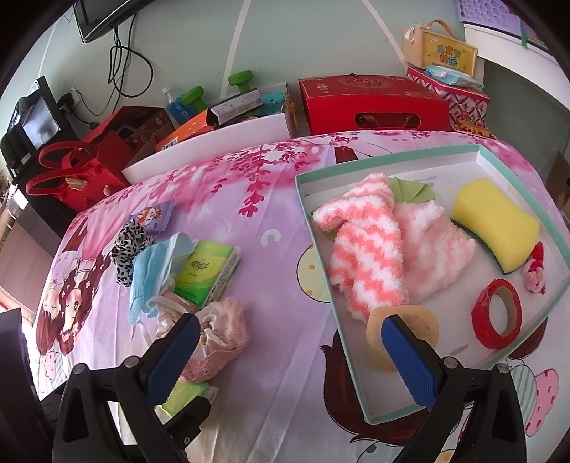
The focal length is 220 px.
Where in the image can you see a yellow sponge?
(495, 224)

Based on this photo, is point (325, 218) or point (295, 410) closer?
point (295, 410)

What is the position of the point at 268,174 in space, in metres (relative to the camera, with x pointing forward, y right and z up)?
(0.284, -0.028, 0.104)

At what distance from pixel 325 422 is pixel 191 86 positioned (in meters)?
0.801

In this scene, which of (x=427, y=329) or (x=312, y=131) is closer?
(x=427, y=329)

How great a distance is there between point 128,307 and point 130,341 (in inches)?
1.75

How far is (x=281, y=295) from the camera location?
0.182 metres

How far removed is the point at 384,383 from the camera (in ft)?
0.406

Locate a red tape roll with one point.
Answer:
(497,313)

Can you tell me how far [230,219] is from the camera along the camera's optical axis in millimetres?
249

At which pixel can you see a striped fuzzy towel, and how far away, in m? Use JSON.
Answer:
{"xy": [360, 256], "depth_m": 0.161}

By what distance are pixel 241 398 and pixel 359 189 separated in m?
0.196

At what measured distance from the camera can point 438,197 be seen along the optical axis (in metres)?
0.201

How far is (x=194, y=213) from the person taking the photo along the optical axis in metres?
0.271

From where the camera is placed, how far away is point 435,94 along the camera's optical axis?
33.1 cm

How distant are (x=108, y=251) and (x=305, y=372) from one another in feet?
1.159

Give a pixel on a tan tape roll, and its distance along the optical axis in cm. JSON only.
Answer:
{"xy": [422, 321], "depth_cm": 10.9}

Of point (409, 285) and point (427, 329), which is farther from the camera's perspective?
point (409, 285)

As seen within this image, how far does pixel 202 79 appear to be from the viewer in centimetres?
47.4

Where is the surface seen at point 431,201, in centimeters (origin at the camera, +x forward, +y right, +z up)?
(13.3, 10.5, 3.7)

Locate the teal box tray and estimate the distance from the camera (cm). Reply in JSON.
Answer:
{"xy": [392, 156], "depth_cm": 21.9}

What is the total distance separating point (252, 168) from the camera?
0.983 ft
